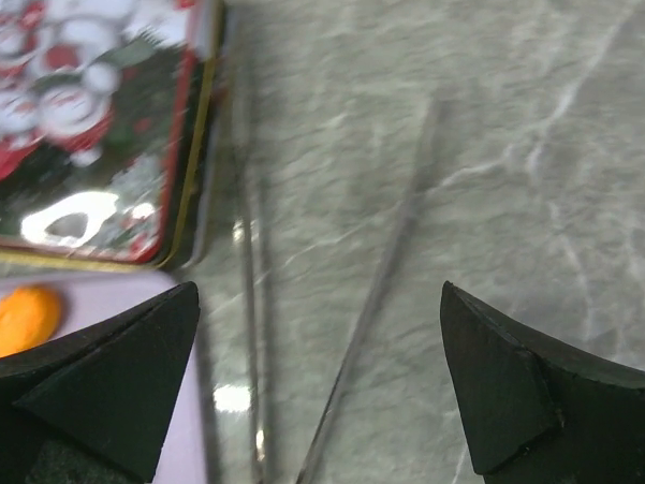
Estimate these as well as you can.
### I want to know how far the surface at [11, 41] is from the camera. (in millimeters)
It's roughly 205 mm from the lens.

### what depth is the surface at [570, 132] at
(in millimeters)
Roughly 252 mm.

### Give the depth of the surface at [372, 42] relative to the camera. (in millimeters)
It's roughly 263 mm from the lens.

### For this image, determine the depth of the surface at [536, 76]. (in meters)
Approximately 0.255 m.

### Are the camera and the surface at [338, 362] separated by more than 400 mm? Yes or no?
No

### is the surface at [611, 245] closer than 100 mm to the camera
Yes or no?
No

